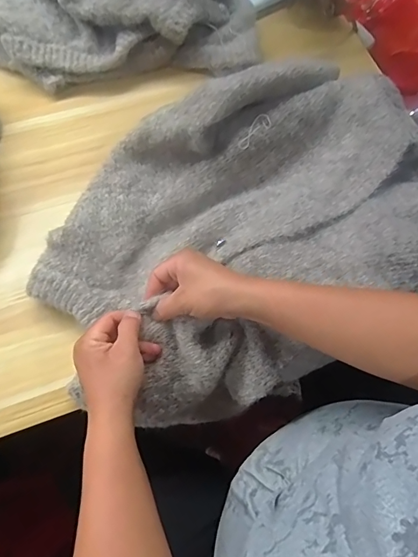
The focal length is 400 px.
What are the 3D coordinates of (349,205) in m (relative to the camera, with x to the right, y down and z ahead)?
(0.173, -0.090, 0.477)

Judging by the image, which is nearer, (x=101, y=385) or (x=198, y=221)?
(x=101, y=385)

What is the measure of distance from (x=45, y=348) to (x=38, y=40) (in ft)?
1.421

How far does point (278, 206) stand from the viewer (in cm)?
48.1

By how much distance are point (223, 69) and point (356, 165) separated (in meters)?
0.261

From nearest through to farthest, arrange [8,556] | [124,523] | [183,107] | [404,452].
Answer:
[404,452], [124,523], [183,107], [8,556]

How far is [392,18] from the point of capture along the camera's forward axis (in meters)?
0.664

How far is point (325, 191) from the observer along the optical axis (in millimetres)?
487

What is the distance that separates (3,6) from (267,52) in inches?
15.95

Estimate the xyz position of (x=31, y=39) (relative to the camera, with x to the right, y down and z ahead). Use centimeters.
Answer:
(-24.9, -33.7, 57.2)

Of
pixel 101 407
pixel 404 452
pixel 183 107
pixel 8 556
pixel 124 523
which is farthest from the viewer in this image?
pixel 8 556

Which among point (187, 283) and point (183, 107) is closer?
point (187, 283)

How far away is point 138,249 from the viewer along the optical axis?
0.499 m

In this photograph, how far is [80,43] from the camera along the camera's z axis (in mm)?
585

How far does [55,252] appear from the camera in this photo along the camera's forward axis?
480mm

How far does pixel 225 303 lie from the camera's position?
1.255ft

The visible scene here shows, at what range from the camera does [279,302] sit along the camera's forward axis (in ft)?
1.212

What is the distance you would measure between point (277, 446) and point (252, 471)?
0.042 meters

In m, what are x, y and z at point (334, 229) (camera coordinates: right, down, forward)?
(0.152, -0.059, 0.471)

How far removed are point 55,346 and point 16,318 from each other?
0.203 ft

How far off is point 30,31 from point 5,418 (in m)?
0.513

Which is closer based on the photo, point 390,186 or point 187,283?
point 187,283

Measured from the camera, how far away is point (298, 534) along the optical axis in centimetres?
28.2
